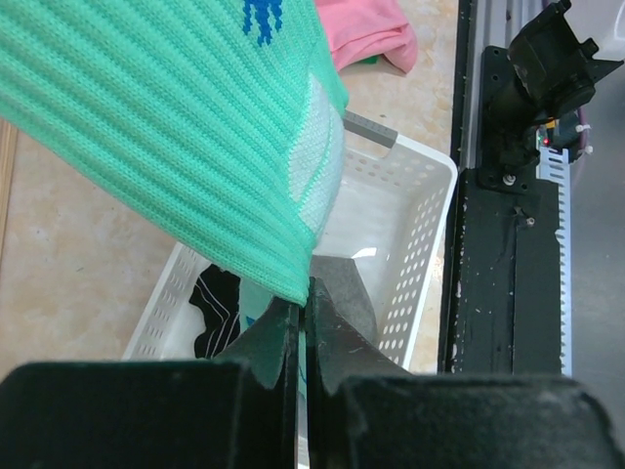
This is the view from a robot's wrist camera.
Query: What's the length of the vector from the surface at [196, 323] to the surface at [506, 90]?
Result: Around 16.3 inches.
Query: How far away from the viewer does the surface at [337, 63] sit?
Result: Around 19.1 inches.
Query: How much more distant from the viewpoint is the surface at [506, 90] than the surface at [314, 42]?
Result: Around 14.0 inches.
Query: Tell me the distance from the viewpoint to the surface at [124, 99].
Result: Around 2.7 inches.
Query: What margin of depth does the surface at [196, 323] have over the surface at [273, 76]?
Result: Around 11.7 inches.
Query: distance camera the surface at [215, 293]
Result: Around 15.3 inches.
Query: What's the as-the-crow-flies distance from the surface at [124, 99] to the surface at [337, 63]?
Result: Around 17.9 inches.
